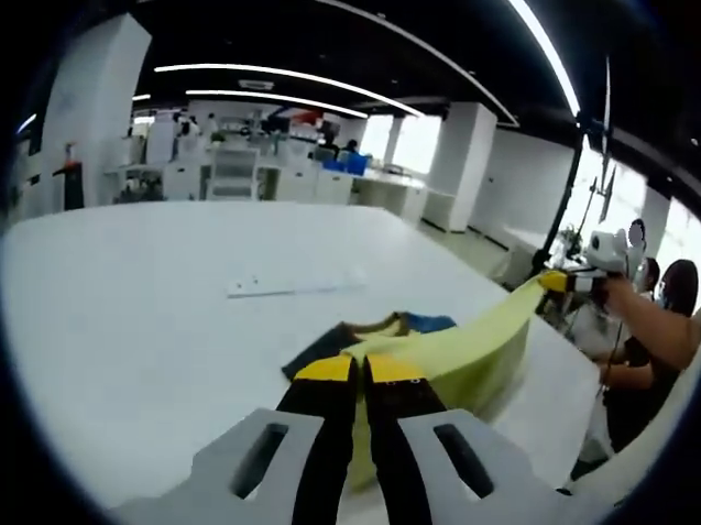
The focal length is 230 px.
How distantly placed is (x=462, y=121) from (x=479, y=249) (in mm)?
2387

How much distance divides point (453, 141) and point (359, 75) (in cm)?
242.1

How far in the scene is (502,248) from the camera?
13.206 ft

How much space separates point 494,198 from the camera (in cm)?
404.9

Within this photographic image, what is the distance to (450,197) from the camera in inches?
140.71

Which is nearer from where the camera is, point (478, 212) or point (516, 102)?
point (516, 102)

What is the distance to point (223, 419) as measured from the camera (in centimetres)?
18.6

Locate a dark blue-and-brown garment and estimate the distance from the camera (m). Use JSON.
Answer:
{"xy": [362, 335], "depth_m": 0.354}

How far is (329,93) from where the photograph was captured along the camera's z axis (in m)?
5.204

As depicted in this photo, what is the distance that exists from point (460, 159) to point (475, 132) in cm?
60.5

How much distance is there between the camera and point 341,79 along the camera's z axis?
397.2 centimetres

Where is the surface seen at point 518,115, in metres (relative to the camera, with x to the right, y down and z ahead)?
(3.156, -2.782, 2.880)

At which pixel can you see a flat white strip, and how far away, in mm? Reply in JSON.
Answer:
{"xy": [292, 288], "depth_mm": 432}

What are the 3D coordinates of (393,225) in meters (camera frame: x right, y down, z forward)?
(0.175, -0.153, 0.935)

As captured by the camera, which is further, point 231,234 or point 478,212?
point 478,212

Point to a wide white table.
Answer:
(130,316)

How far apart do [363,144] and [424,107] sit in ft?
6.767

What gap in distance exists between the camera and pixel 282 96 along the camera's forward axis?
4.964m

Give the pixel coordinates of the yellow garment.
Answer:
[471, 343]

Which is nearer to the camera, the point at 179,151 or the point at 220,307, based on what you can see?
the point at 220,307

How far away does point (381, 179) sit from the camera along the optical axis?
2.678 meters
